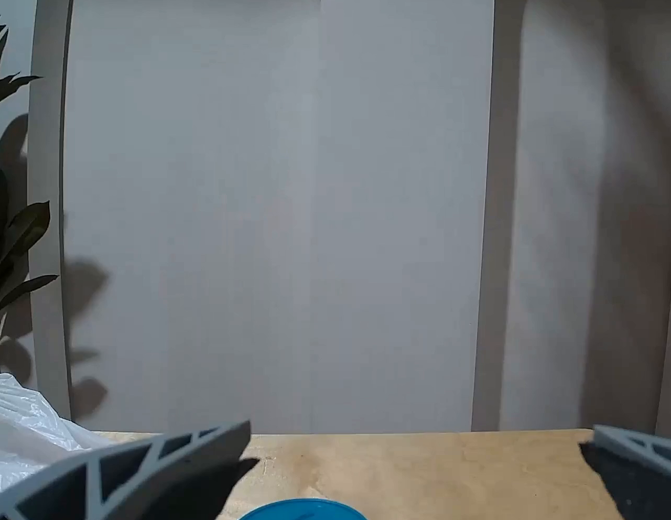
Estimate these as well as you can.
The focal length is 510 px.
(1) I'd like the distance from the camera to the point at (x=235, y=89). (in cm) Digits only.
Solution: 162.9
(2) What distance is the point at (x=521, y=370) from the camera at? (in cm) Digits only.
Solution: 171.1
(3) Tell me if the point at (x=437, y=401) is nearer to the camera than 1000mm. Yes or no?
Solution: No.
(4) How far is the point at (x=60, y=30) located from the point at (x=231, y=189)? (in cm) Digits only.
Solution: 71.6
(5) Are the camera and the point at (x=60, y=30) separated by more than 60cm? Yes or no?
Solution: Yes.
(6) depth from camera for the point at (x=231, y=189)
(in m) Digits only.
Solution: 1.654
